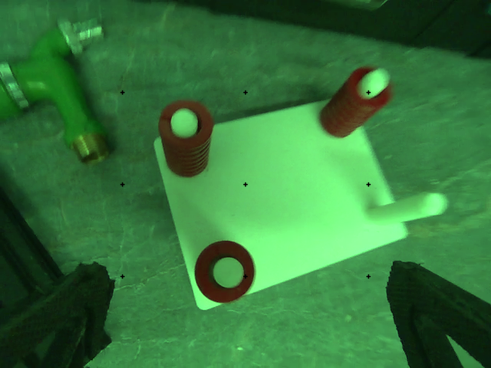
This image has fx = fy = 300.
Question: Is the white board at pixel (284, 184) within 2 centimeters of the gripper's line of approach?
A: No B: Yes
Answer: A

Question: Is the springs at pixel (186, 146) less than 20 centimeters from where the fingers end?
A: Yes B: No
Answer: A

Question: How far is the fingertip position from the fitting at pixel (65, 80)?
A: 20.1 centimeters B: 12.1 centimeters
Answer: A

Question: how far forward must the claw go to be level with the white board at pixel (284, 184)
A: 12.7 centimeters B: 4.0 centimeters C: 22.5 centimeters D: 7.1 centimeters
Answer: A

